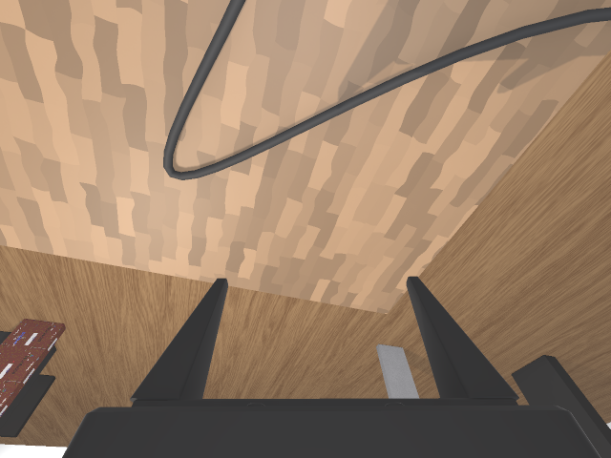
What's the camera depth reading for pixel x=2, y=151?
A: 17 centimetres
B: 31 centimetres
A
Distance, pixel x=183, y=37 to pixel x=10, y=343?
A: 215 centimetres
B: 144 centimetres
A
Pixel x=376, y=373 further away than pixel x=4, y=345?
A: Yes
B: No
A
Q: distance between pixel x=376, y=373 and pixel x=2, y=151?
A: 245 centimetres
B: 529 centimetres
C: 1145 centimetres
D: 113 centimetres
A
